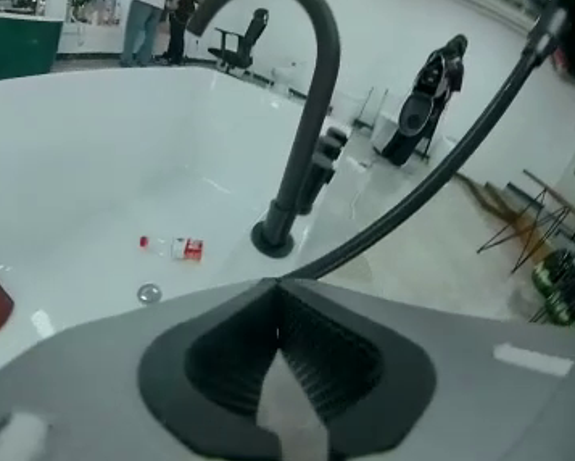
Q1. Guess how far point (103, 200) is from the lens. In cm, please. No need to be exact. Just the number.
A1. 70

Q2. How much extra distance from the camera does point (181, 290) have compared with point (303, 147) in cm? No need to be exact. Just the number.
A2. 45

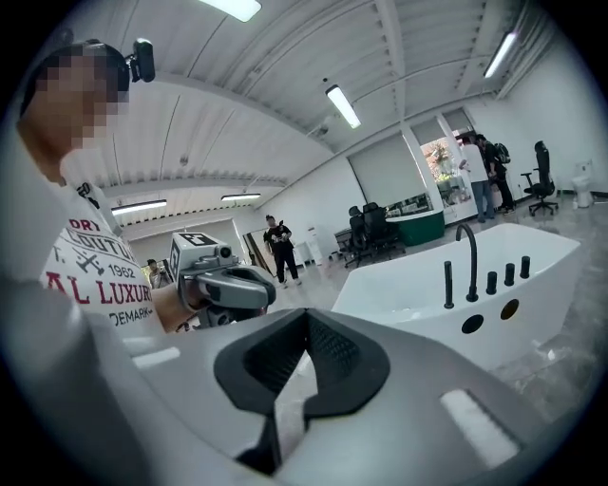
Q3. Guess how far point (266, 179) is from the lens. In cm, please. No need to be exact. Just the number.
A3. 388

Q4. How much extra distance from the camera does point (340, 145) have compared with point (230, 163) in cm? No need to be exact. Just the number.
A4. 69

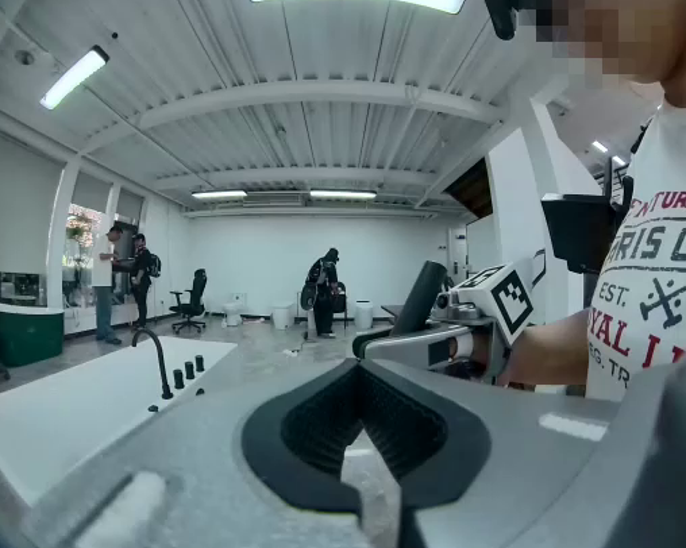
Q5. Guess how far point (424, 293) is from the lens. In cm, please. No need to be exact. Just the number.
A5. 24

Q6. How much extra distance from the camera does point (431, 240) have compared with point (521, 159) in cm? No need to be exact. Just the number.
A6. 309

